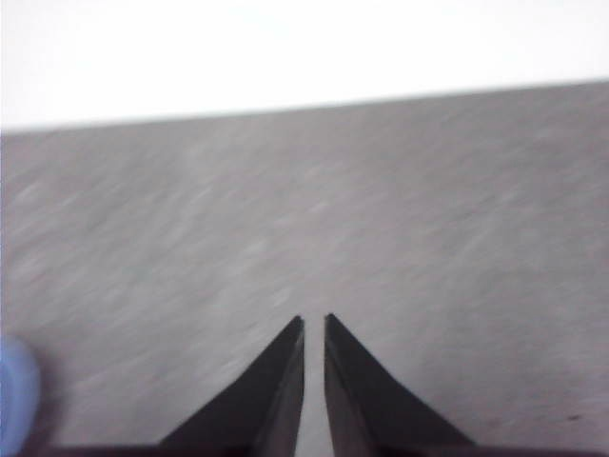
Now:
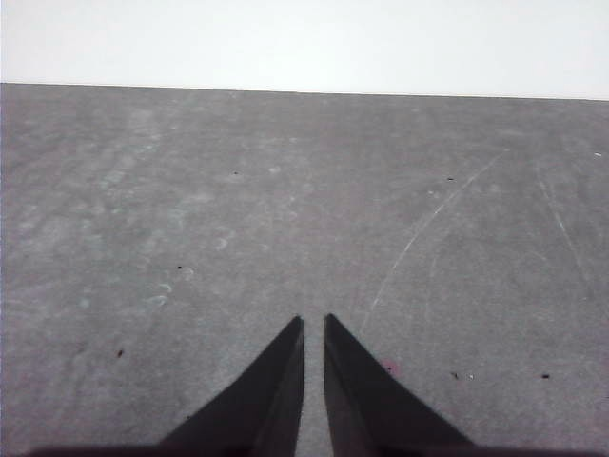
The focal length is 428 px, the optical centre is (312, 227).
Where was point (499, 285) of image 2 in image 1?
[543, 323]
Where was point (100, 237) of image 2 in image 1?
[184, 296]
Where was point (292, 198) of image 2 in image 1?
[343, 238]
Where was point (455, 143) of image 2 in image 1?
[493, 156]
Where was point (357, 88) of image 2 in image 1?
[390, 97]
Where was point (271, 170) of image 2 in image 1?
[320, 207]
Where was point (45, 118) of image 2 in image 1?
[109, 166]
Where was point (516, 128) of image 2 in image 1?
[554, 129]
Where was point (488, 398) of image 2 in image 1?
[536, 442]
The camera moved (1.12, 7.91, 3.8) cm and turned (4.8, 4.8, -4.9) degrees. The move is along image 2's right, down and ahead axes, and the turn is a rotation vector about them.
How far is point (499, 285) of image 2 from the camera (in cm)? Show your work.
In image 1: (543, 323)
Lens distortion: small
Without the rotation = (543, 323) rotated by (-4.8, -4.8, 4.9) degrees = (493, 375)
Parallax in y = 375 − 285 = 90 px
Pixels from centre = 375 − 227 = 148 px
Depth = (focal length × move down − pixels from centre × move ahead) ÷ parallax = (428 × 7.91 − 148 × 3.8) ÷ 90 = (3385.48 − 562.4) ÷ 90 = 2823.08 ÷ 90 = 31.4 cm
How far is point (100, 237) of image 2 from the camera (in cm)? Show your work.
In image 1: (184, 296)
Lens distortion: small
Without the rotation = (184, 296) rotated by (-4.8, -4.8, 4.9) degrees = (134, 323)
Parallax in y = 323 − 237 = 86 px
Pixels from centre = 323 − 227 = 96 px
Depth = (focal length × move down − pixels from centre × move ahead) ÷ parallax = (428 × 7.91 − 96 × 3.8) ÷ 86 = (3385.48 − 364.8) ÷ 86 = 3020.68 ÷ 86 = 35.1 cm
